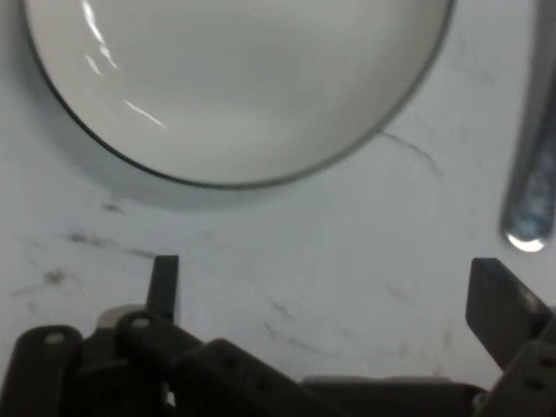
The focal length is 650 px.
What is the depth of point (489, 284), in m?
0.157
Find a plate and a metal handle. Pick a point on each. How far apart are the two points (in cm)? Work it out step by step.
Plate: pixel (233, 31), depth ≈ 29.4 cm
Metal handle: pixel (536, 170), depth ≈ 29.1 cm
Gap in the image plane ≈ 14.8 cm
Depth gap = 29.4 − 29.1 = 0.3 cm
Total distance = √(gap in the image plane² + depth gap²) = √(14.8² + 0.3²) = 14.8 cm
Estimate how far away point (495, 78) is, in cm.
29.3
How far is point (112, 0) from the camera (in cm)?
29.3
